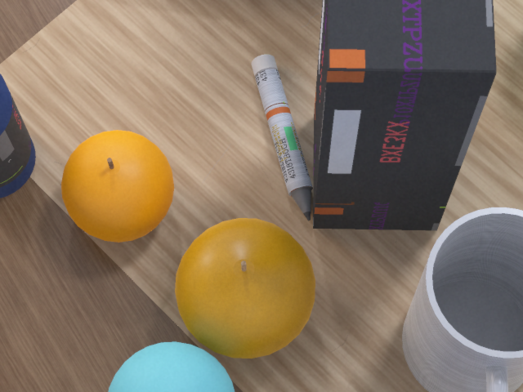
Input: I want the one farther from the camera, the box at (396,108) or the marker at (283,131).
Output: The marker
Input: Can you tell if the spot at pixel (294,267) is more than 10 inches away from the camera?
Output: Yes
Input: So how far away from us is the spot at pixel (139,251) in this picture?
Output: Roughly 28.0 inches
Input: What distance is there between the box at (396,108) and the marker at (283,131)?
Output: Roughly 6.6 inches
Input: How far back from the lens is the spot at pixel (371,124)?
Output: Roughly 22.6 inches
